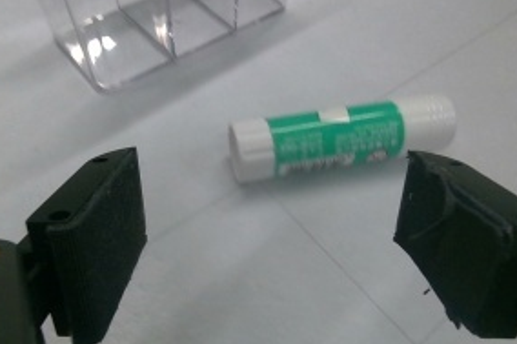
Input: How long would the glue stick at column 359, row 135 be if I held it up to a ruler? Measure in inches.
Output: ~3.8 in
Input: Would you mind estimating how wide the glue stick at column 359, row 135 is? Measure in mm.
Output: ~25 mm
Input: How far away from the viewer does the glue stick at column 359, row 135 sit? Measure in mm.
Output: ~162 mm
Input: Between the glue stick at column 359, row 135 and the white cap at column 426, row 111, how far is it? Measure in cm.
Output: ~3.3 cm
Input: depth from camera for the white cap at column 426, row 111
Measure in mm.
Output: ~168 mm
